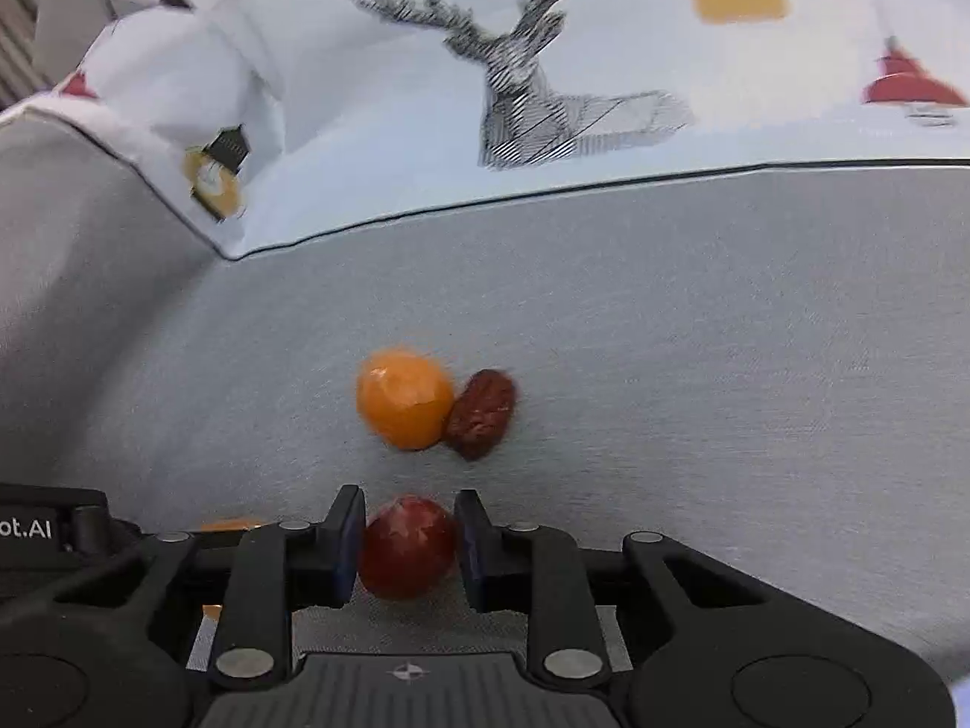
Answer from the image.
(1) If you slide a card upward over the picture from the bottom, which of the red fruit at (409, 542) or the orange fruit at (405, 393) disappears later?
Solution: the orange fruit
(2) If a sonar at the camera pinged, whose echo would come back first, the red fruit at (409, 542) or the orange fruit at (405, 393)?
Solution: the red fruit
